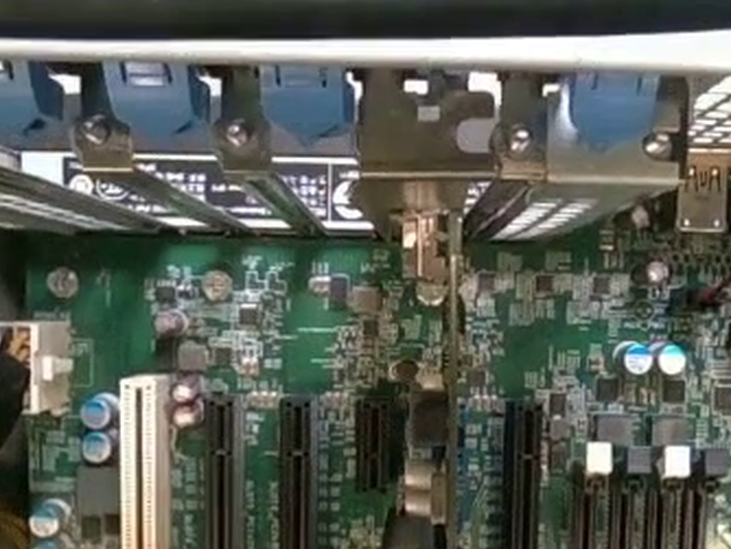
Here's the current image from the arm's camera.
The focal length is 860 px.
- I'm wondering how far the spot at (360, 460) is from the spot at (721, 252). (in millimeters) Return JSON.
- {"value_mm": 114}
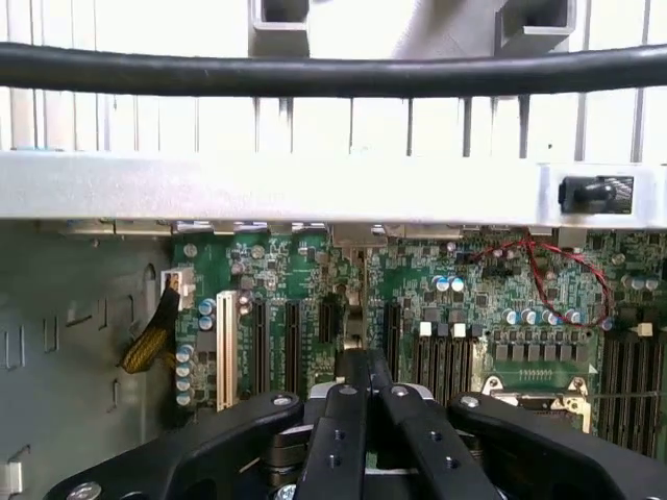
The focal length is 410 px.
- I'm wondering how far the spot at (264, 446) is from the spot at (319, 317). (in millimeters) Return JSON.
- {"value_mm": 154}
